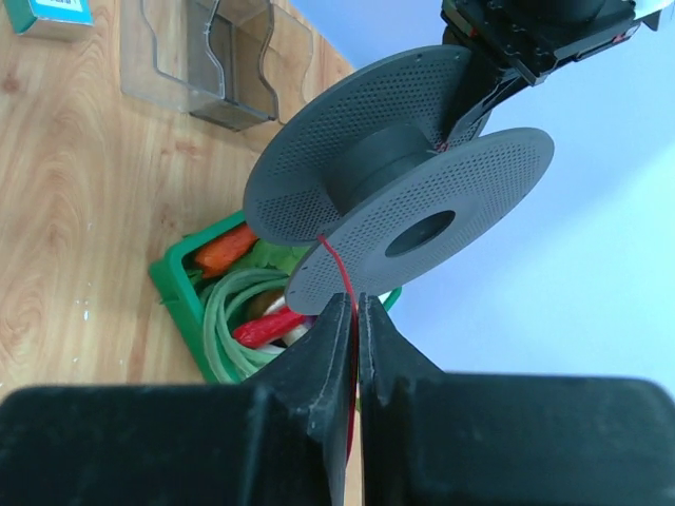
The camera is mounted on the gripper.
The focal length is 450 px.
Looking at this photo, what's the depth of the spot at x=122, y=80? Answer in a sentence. The spot at x=122, y=80 has a depth from the camera of 45.6 centimeters.
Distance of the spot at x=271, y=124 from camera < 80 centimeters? yes
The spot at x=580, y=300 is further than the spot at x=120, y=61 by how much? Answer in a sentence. Compared with the spot at x=120, y=61, the spot at x=580, y=300 is farther from the lens by 19.0 centimeters.
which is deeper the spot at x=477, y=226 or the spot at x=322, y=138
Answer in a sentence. As for the spot at x=477, y=226 and the spot at x=322, y=138, the farther away is the spot at x=477, y=226.
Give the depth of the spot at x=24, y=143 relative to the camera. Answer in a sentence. The camera is separated from the spot at x=24, y=143 by 37.9 centimeters.
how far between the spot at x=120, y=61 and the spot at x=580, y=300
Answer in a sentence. distance from the spot at x=120, y=61 to the spot at x=580, y=300 is roughly 65.8 centimeters
